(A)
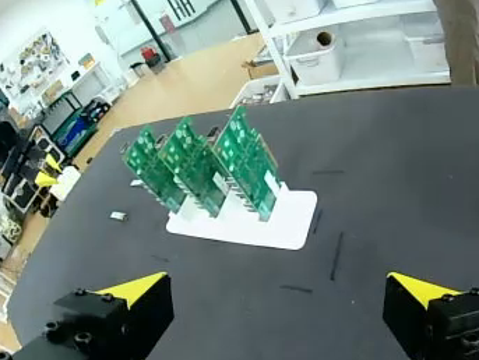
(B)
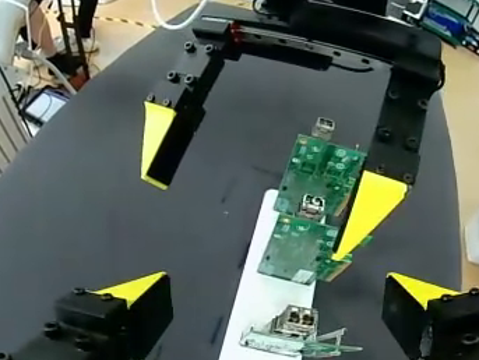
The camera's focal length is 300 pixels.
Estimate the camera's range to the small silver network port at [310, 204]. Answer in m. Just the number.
0.18
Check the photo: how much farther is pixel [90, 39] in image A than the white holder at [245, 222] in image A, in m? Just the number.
3.36
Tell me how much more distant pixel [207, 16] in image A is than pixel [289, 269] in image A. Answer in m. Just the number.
3.17
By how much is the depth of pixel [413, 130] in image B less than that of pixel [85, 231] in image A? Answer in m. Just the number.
0.48
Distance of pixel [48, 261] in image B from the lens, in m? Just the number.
0.29
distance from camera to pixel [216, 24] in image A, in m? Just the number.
3.53
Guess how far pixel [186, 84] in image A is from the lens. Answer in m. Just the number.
3.01
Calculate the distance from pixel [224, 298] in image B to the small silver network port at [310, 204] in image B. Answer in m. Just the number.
0.17
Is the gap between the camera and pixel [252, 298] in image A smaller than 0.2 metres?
No.
